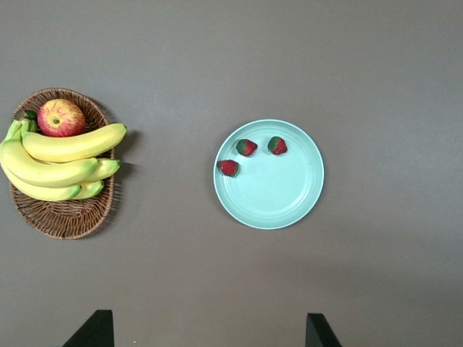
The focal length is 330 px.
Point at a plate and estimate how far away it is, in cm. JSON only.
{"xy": [284, 195], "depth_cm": 61.5}
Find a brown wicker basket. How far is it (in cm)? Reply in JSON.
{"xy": [59, 216], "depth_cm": 64.7}
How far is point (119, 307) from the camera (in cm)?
68.2
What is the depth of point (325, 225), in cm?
62.5
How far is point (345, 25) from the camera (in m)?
0.570
